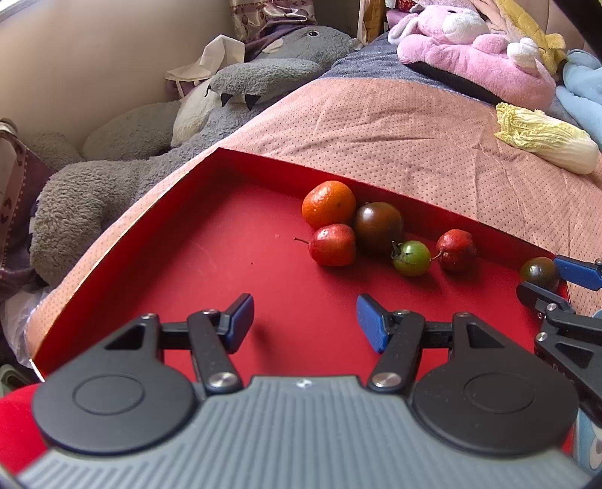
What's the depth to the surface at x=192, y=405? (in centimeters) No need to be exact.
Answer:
roughly 5 centimeters
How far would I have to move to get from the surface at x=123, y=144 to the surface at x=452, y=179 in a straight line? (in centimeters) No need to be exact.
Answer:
roughly 86 centimeters
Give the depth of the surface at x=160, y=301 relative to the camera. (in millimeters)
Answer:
roughly 170 millimeters
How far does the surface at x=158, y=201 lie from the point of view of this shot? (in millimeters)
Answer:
roughly 194 millimeters
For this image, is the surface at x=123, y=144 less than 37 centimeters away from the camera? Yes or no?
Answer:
no
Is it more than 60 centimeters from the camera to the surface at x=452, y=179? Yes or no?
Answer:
no
